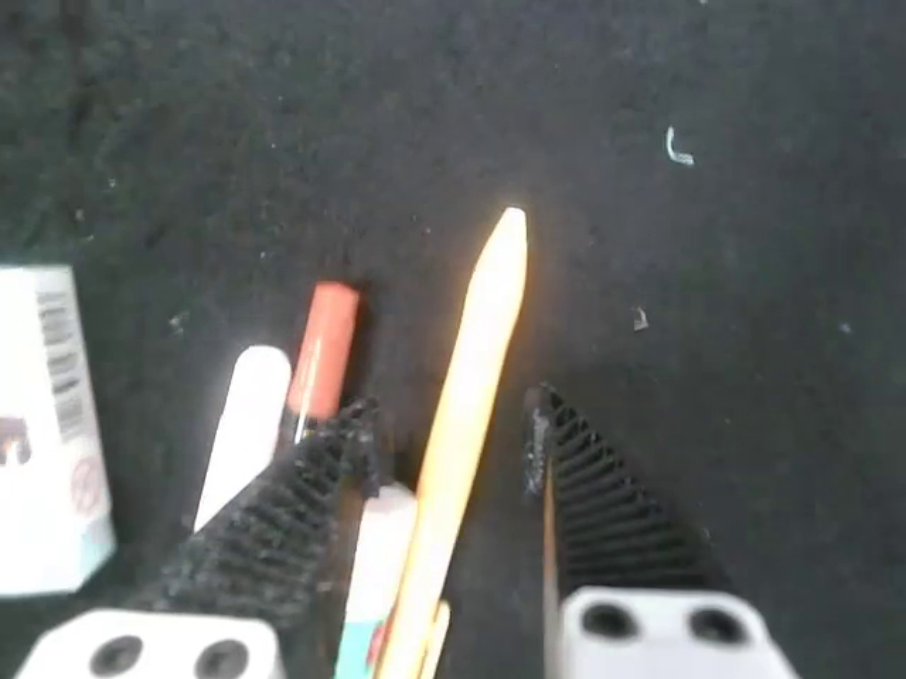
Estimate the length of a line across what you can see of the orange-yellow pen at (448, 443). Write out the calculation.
True span ≈ 1.1 cm
Edge pixels: (430, 439), (482, 452)
Span in pixels = √((482 - 430)² + (452 - 439)²) = 54 px
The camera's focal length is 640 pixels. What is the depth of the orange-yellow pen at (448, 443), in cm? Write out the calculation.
Distance from the camera = focal length · true span / span in pixels = 640 · 1.1 / 54 = 13.0 cm
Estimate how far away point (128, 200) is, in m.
0.13
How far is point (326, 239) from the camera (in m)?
0.13
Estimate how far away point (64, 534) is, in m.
0.12
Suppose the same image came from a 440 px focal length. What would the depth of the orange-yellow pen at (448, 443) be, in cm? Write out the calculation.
Distance from the camera = focal length · true span / span in pixels = 440 · 1.1 / 54 = 9.0 cm
